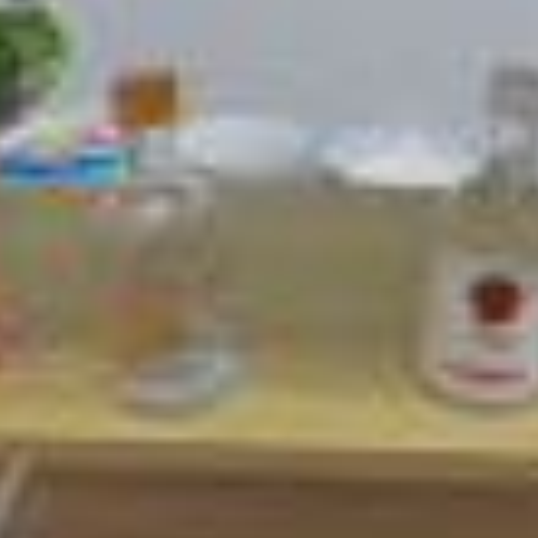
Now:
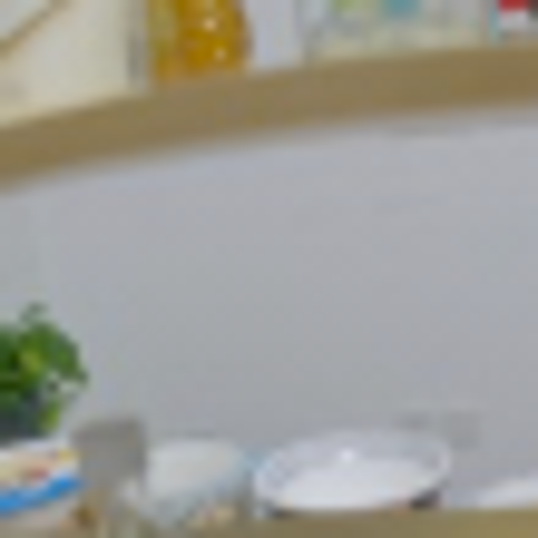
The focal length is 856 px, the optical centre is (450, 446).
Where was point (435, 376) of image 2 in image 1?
[402, 86]
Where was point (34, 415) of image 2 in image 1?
[15, 95]
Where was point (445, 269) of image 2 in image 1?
out of view
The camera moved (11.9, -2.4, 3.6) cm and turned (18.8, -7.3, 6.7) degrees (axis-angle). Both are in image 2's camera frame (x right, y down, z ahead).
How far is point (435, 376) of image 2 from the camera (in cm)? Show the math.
Same point in image 1: (402, 86)
Lens distortion: too large to triangulate
Depth: about 207.3 cm
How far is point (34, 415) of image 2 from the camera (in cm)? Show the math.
Same point in image 1: (15, 95)
Lens distortion: too large to triangulate
Depth: about 134.2 cm
